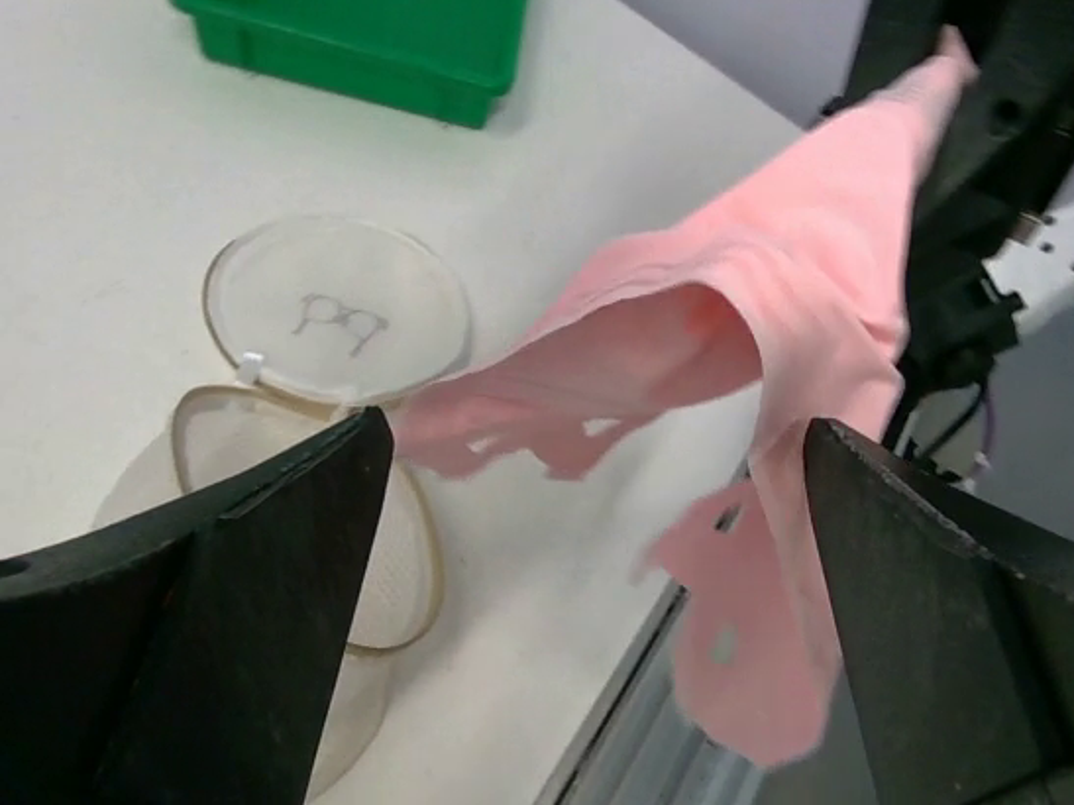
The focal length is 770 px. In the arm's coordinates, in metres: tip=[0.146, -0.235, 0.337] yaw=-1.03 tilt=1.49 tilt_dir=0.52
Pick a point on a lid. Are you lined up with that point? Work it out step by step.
Lid: pixel (338, 313)
Spot straight below the gripper: (417, 700)
Gap right in the image ~ -0.090 m
Gap up in the image ~ 0.228 m
Image right, in the arm's axes = (cos(yaw), sin(yaw)) = (cos(-1.03), sin(-1.03)) = (0.515, -0.857)
Image up, in the arm's axes = (-sin(yaw), cos(yaw)) = (0.857, 0.515)
Move = gap right * image right + gap up * image up = -0.090 * (0.515, -0.857) + 0.228 * (0.857, 0.515) = (0.149, 0.195) m
Goal = tip + move = (0.146, -0.235) + (0.149, 0.195) = (0.295, -0.040) m
Length of the move = sqrt(0.149**2 + 0.195**2) = 0.245 m
Lined up (within 0.02 m)? 0.245 >= 0.02, so no
